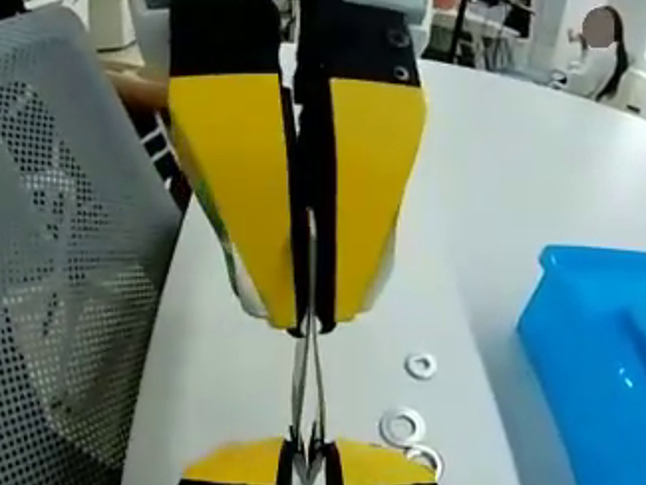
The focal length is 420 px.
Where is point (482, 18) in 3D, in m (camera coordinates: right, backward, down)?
(0.940, -2.107, -1.321)

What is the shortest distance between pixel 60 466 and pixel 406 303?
0.659ft

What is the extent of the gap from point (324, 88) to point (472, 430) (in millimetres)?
160

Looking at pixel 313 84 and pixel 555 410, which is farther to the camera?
pixel 555 410

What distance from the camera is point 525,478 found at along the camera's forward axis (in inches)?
5.86

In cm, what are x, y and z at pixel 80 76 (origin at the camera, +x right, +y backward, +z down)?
(-13.8, -19.9, -9.6)

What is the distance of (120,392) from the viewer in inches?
7.82

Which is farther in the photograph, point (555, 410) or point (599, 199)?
point (599, 199)

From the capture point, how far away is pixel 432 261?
0.856 feet

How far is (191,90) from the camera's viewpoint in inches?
2.75

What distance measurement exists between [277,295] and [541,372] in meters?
0.178

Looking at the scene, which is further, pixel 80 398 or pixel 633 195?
pixel 633 195

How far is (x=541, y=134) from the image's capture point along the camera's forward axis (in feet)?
1.660

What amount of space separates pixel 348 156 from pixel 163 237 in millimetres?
223

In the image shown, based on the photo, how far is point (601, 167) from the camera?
0.455 m

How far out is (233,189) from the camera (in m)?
0.069

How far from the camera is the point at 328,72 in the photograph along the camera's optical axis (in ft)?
0.259

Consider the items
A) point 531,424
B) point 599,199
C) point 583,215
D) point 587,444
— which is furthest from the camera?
point 599,199

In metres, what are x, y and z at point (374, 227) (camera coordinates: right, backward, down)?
(0.009, -0.075, -0.003)

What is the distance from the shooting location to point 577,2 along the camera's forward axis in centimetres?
329.7

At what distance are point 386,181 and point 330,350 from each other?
0.136 m

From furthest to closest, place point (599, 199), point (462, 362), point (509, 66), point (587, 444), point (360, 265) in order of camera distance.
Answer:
1. point (509, 66)
2. point (599, 199)
3. point (462, 362)
4. point (587, 444)
5. point (360, 265)

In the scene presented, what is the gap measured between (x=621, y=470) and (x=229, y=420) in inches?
6.49
